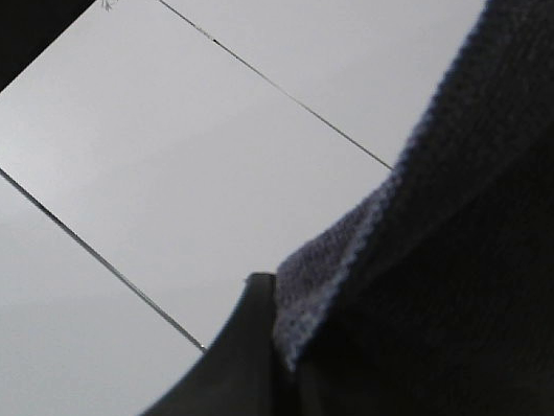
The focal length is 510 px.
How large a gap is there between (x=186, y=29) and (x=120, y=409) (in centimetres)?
57.1

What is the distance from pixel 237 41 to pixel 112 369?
52.2cm

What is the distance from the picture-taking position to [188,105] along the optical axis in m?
0.80

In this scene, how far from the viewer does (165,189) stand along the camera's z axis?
76.5 cm

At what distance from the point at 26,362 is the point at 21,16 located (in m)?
1.72

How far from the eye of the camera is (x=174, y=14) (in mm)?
836

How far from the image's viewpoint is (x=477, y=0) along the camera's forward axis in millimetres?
830

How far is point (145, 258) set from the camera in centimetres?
74.1

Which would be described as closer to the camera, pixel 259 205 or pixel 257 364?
pixel 257 364

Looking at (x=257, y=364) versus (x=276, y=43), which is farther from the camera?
(x=276, y=43)

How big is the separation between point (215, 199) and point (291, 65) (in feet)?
0.81

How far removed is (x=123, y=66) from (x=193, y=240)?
0.31 m

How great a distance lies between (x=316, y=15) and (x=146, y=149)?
0.35m

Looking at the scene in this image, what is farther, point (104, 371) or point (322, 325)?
point (104, 371)

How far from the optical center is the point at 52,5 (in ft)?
6.54

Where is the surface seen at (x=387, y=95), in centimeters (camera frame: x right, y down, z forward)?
(17.2, -17.5, 79.5)

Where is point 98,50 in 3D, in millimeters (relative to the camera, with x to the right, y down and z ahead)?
(-288, -254, 823)

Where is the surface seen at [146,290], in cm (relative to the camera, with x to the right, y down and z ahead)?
(-18.2, 11.4, 73.2)

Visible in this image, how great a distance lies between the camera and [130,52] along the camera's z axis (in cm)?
82.1

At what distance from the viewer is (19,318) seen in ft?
2.39

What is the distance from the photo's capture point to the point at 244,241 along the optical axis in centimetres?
74.5
